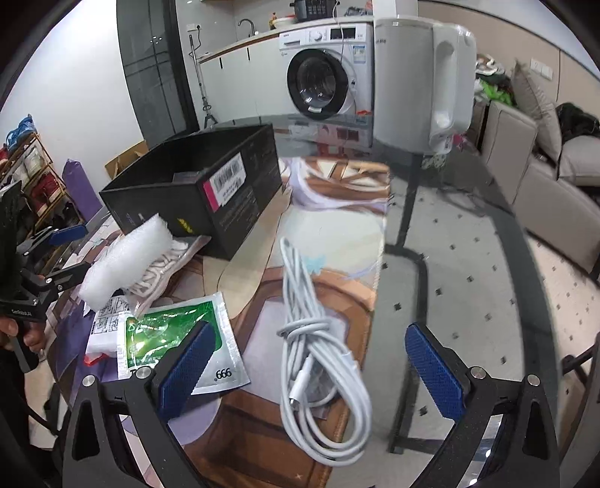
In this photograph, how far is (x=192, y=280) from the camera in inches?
6.68

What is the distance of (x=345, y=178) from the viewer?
9.82 inches

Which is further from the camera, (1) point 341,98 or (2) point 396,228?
(1) point 341,98

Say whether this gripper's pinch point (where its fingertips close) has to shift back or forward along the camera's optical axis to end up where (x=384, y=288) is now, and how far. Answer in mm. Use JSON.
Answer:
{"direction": "forward", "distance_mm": 23}

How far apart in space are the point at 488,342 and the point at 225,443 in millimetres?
179

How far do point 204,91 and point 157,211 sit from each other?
2.479 m

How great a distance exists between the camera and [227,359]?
0.122 meters

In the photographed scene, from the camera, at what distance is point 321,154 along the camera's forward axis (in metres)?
0.308

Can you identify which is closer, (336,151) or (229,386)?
(229,386)

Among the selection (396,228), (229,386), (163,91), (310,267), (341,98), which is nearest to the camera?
(229,386)

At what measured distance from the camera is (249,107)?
1618 mm

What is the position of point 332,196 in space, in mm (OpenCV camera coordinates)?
(21, -65, 228)

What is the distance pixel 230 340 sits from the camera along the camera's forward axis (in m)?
0.132

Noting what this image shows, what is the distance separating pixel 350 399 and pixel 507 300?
15.5 cm

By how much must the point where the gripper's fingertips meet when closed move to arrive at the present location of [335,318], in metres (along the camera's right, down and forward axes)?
(0.014, 0.000, 0.011)

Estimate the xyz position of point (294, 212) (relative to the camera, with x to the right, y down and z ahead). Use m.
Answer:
(-0.016, -0.045, 0.214)

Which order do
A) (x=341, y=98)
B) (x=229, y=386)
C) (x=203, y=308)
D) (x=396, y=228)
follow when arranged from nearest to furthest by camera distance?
(x=229, y=386)
(x=203, y=308)
(x=396, y=228)
(x=341, y=98)

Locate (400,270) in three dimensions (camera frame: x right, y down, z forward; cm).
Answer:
(6.6, 0.8, 16.2)

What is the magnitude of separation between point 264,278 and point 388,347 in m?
0.098

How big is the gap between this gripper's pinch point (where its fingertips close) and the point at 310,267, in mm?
50

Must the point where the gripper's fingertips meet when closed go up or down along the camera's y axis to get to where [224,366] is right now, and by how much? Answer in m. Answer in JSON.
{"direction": "down", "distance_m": 0.026}

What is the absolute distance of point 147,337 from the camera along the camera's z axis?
11.6cm

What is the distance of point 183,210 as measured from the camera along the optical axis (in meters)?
0.146

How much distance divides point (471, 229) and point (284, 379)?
21.5 centimetres

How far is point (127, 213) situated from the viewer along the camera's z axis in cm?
17.6

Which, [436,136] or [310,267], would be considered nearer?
[310,267]

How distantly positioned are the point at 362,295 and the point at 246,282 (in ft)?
0.273
